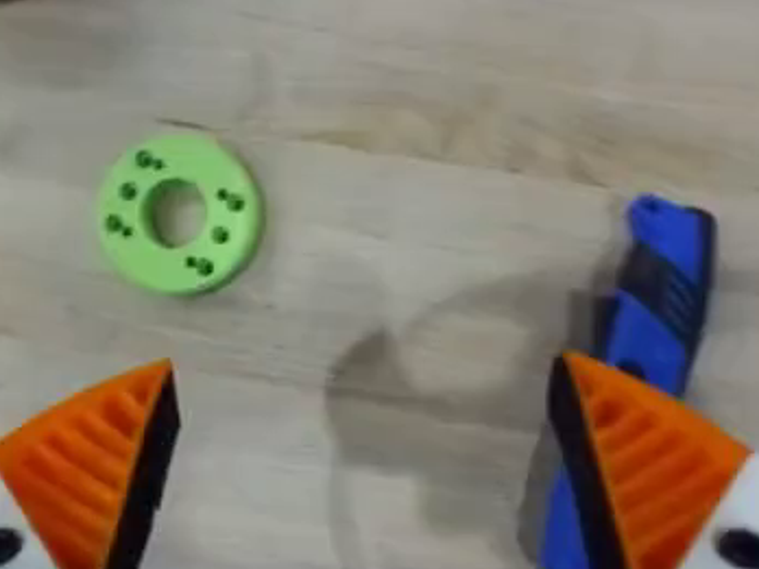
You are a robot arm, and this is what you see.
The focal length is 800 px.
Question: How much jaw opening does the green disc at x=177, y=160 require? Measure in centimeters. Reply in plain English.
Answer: Side to side, the width of the green disc at x=177, y=160 is about 8.9 cm.

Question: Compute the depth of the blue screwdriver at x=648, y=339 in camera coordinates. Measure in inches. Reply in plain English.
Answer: The blue screwdriver at x=648, y=339 appears at a camera distance of 15.3 in.

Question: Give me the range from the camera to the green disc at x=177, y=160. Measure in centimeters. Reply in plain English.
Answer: In camera coordinates, the green disc at x=177, y=160 has a depth of 43.2 cm.

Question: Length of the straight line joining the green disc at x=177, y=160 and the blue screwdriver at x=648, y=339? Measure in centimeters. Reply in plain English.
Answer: The Euclidean distance from the green disc at x=177, y=160 to the blue screwdriver at x=648, y=339 measures 26.1 cm.

